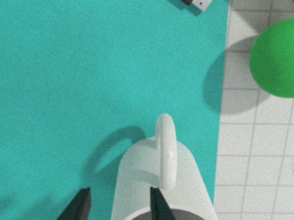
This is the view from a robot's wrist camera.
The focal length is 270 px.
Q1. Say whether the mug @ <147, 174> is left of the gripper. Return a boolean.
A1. False

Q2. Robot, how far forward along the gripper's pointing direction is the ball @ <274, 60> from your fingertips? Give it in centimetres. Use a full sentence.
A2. Measured along the approach axis, the fingertips are short of the ball @ <274, 60> by 5.5 cm.

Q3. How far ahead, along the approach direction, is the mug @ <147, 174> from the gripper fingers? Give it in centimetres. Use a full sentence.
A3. For the fingertips to be even with the mug @ <147, 174>, the arm must advance 4.4 cm.

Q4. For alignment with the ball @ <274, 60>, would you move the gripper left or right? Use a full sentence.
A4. The ball @ <274, 60> is positioned to the gripper's right.

